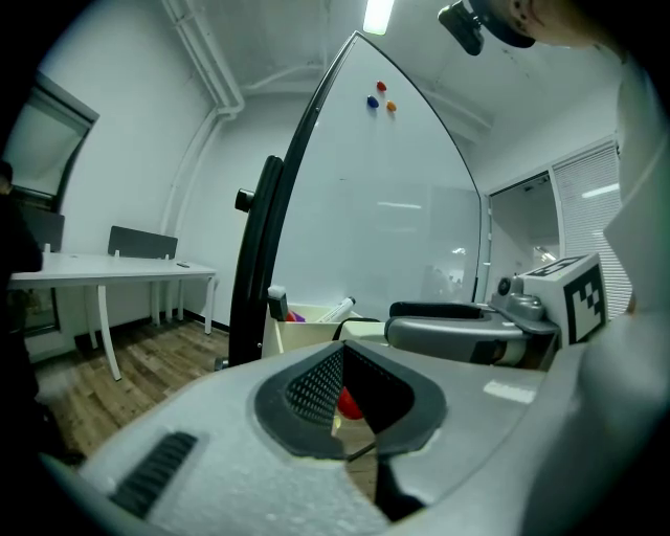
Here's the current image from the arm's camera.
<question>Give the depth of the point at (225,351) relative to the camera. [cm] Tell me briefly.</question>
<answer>127.0 centimeters.</answer>
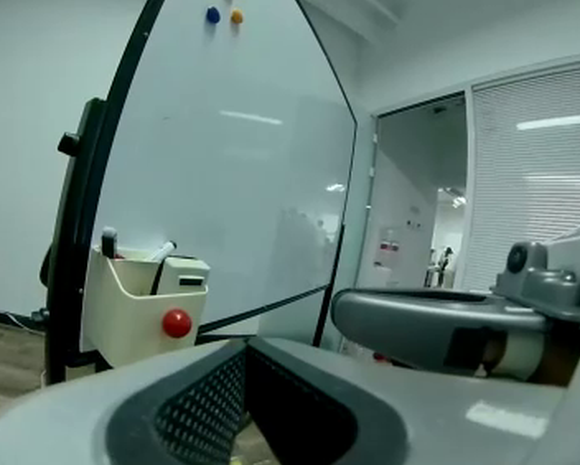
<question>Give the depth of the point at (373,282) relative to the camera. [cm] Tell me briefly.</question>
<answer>255.2 centimeters.</answer>
